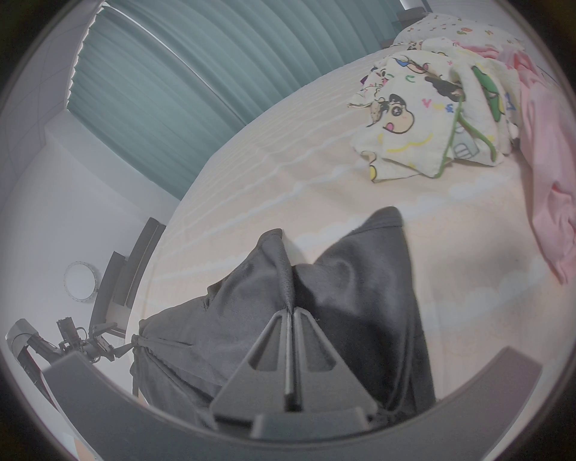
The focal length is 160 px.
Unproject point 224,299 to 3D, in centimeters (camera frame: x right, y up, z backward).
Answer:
(-6.2, -6.7, -13.7)

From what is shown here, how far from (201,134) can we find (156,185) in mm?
1216

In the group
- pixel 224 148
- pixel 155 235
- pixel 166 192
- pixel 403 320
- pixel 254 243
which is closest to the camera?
pixel 403 320

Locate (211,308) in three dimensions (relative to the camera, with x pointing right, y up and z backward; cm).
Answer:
(-7.9, -8.1, -14.1)

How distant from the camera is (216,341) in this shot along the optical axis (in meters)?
0.123

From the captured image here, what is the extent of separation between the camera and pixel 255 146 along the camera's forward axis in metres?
0.420

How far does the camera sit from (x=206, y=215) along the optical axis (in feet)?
1.128

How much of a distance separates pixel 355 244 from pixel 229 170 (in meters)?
0.449

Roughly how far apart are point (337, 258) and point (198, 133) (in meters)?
1.903

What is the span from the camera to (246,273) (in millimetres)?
141

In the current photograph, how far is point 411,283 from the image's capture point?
71 mm

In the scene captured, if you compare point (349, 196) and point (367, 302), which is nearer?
point (367, 302)

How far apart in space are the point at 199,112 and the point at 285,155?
1.603 m

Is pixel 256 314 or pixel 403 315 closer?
pixel 403 315

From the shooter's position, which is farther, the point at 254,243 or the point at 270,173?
the point at 270,173

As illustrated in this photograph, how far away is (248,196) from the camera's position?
0.837 feet

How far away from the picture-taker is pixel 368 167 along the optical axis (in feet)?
0.452

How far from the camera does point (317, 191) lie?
0.164 m

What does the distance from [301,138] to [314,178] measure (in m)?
0.134

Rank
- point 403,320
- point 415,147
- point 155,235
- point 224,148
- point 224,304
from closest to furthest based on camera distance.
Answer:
point 403,320
point 415,147
point 224,304
point 224,148
point 155,235

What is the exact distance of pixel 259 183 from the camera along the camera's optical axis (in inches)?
10.05

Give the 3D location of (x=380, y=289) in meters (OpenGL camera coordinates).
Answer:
(0.052, -0.033, -0.076)

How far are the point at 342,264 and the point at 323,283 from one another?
0.71 inches
